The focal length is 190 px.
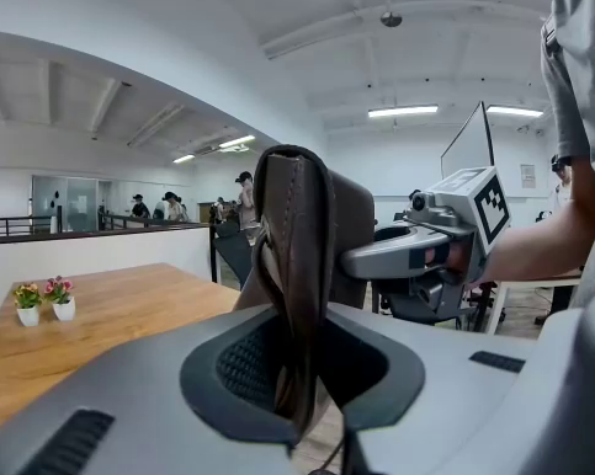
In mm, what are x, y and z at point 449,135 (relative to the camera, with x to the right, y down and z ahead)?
(3615, -2264, 3254)

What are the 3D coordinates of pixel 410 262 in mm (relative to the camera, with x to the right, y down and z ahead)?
(101, 25, 154)

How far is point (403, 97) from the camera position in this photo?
109.65 inches

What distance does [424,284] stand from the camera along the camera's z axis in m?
0.184

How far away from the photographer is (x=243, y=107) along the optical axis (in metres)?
1.799

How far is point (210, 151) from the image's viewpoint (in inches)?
180.24

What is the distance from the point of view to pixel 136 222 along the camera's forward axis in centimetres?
265.9

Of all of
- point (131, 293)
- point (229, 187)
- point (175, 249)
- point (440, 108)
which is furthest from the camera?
point (229, 187)

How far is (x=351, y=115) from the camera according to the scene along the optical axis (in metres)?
3.557

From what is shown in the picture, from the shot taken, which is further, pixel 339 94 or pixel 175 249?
pixel 339 94

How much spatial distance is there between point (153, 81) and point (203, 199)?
567.1cm

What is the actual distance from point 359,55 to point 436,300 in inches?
136.24

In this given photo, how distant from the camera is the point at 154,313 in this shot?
1.963 feet

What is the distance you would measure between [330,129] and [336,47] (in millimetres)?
2195

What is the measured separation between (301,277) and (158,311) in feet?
2.626

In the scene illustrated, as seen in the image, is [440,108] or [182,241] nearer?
[182,241]

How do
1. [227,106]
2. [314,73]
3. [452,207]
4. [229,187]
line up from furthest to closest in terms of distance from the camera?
[229,187] → [314,73] → [227,106] → [452,207]

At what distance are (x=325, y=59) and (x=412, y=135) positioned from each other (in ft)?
9.055

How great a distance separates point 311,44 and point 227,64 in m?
1.239

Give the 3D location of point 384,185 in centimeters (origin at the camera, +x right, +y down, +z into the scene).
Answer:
(208.9, -120.2, 405.4)

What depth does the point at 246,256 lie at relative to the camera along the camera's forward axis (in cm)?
177.8

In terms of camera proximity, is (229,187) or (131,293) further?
(229,187)

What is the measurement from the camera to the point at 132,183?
4889 millimetres
